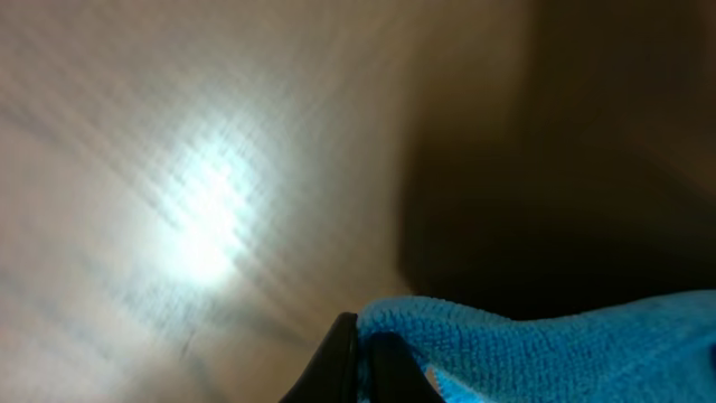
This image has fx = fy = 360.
The estimated depth of the spot at pixel <486, 187> from the camera is 14cm.
The spot at pixel <245, 232> is at a depth of 15cm.
Looking through the camera, the spot at pixel <498, 287> is about 15cm away.
The spot at pixel <430, 205> lies at roughly 14cm from the camera.
From the viewpoint of this photo, the spot at pixel <176, 328> is 16cm away.
The actual distance between the spot at pixel <679, 264> and the spot at pixel <498, 287> is close to 8cm.
The spot at pixel <20, 160> appears at a camera distance of 14cm.
